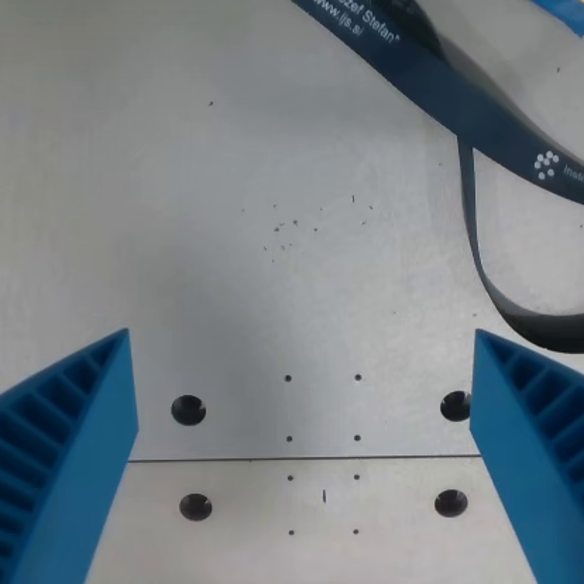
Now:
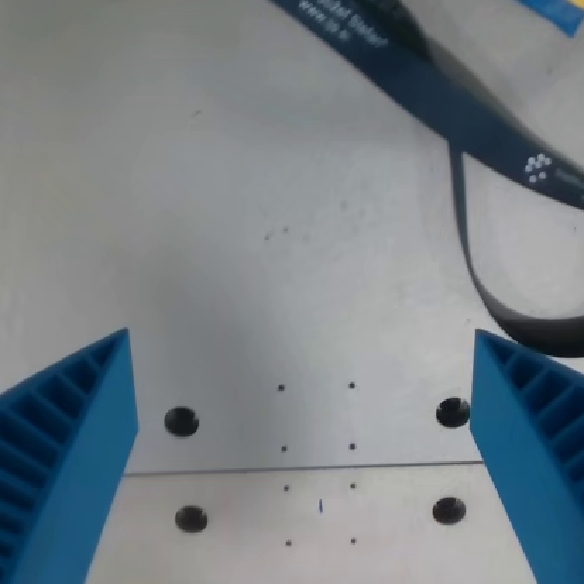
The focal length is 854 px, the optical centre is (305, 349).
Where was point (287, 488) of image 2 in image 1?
[291, 478]
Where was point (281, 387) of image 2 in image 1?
[288, 377]
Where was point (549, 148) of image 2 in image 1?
[557, 146]
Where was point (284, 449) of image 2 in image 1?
[289, 439]
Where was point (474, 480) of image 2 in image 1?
[476, 473]
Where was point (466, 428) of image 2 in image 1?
[467, 425]
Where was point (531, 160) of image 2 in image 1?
[539, 157]
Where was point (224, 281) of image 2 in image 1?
[234, 272]
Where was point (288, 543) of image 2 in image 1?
[291, 533]
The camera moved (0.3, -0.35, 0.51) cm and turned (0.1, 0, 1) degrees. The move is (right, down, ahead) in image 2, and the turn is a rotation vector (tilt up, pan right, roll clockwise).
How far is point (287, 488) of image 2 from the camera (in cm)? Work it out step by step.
Same point in image 1: (291, 478)
Lens distortion: small
With the camera's turn undone = (291, 478) rotated by (-0.1, 0, -1) degrees = (293, 480)
Shift in y = 480 - 488 = -8 px, too small to triangulate
Estimated depth ≈ 46.1 cm
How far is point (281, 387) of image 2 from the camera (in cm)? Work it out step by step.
Same point in image 1: (288, 377)
Lens distortion: small
With the camera's turn undone = (288, 377) rotated by (-0.1, 0, -1) degrees = (289, 379)
Shift in x = 289 - 281 = 8 px, too small to triangulate
Estimated depth ≈ 43.5 cm
